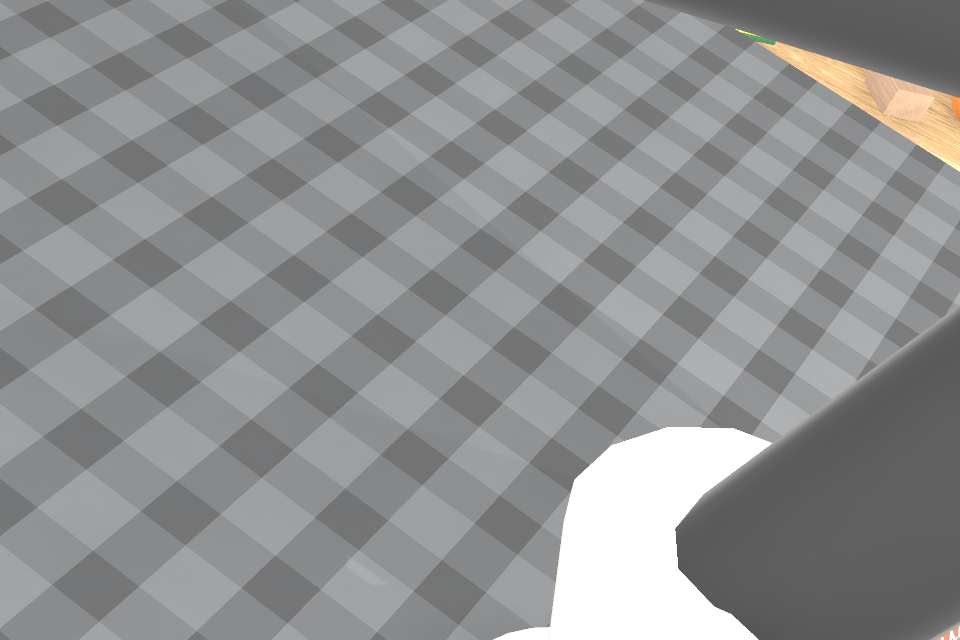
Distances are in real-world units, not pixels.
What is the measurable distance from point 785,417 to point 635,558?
33.4cm

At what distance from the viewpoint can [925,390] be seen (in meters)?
0.429

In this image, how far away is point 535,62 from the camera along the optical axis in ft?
3.188

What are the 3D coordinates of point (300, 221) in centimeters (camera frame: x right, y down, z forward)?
(-8.8, -4.8, 78.6)

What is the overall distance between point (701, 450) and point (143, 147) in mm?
374

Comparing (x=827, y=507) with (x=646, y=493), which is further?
(x=646, y=493)

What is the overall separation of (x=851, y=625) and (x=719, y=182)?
1.719 feet

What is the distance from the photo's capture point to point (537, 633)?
1.987 ft

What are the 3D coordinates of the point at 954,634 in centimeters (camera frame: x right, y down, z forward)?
(18.4, 12.2, 62.2)

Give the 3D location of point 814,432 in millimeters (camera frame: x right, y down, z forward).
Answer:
(96, 32, 462)

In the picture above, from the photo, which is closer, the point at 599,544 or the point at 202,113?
the point at 599,544

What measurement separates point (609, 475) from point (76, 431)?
0.233 metres

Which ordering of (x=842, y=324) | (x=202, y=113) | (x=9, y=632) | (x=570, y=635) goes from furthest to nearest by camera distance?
(x=842, y=324) → (x=202, y=113) → (x=9, y=632) → (x=570, y=635)

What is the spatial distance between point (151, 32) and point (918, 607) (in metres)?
0.558

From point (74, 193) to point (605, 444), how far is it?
27.3 centimetres

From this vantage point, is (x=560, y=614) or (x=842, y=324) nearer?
(x=560, y=614)

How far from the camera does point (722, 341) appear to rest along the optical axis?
0.837m

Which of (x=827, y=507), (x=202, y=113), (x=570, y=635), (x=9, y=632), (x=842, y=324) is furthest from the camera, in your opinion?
(x=842, y=324)

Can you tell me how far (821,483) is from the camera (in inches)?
17.71

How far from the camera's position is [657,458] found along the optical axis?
525 millimetres

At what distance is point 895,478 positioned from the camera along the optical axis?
1.417 ft

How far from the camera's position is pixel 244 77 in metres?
0.855

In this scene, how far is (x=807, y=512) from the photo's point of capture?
1.483 feet
